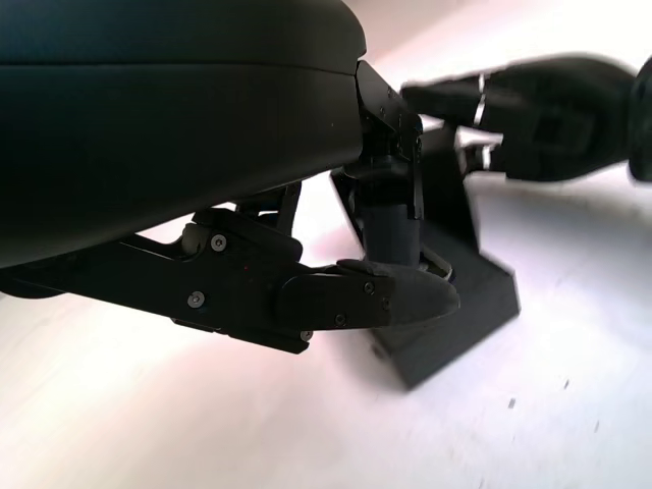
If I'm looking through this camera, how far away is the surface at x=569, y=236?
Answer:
The surface at x=569, y=236 sits about 27.0 cm away.
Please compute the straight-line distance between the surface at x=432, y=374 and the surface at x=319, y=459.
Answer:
They're about 8.6 cm apart.
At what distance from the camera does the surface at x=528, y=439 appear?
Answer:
20.6 cm from the camera.
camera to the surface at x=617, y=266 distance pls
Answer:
About 24.5 cm.
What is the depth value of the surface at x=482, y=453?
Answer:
Close to 21.0 cm.
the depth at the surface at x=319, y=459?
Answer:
Close to 24.0 cm.
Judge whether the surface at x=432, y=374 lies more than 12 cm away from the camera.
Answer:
yep
